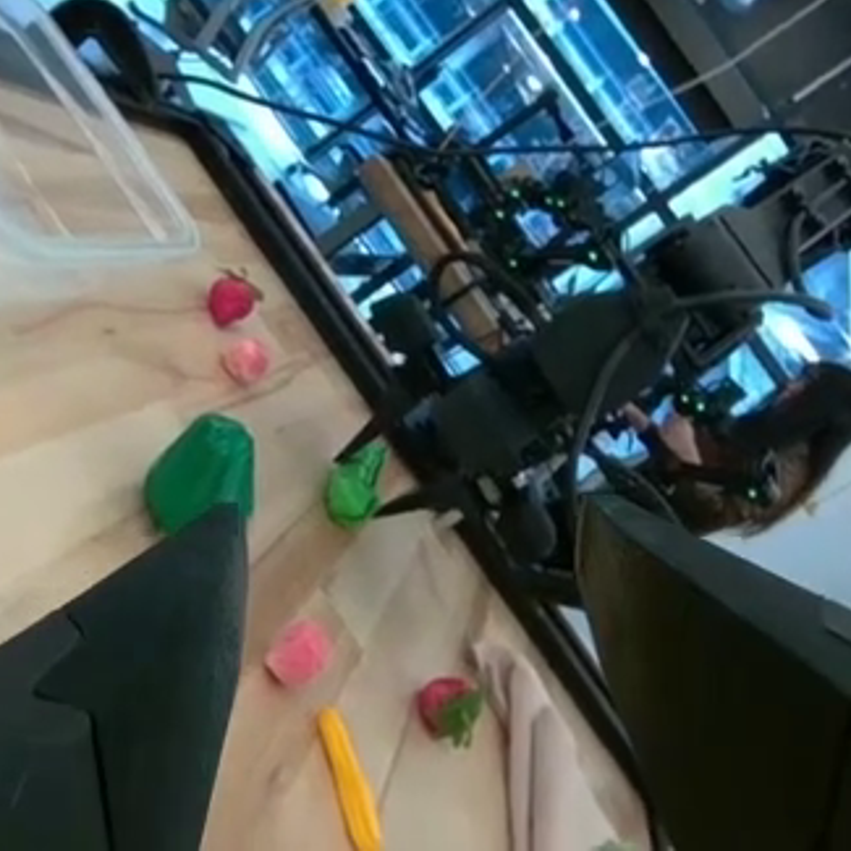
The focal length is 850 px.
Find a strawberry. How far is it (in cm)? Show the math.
Location: (446, 703)
Endpoints: (417, 696), (478, 719)
Apparent span = sqrt((478 - 417)^2 + (719 - 696)^2) = 65 px
Real span: about 3.8 cm
Depth = focal length * real span / apparent span = 850 * 3.8 / 65 = 49.7 cm
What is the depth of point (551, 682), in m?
0.737
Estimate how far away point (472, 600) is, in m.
0.684
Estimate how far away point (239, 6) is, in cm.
353.0
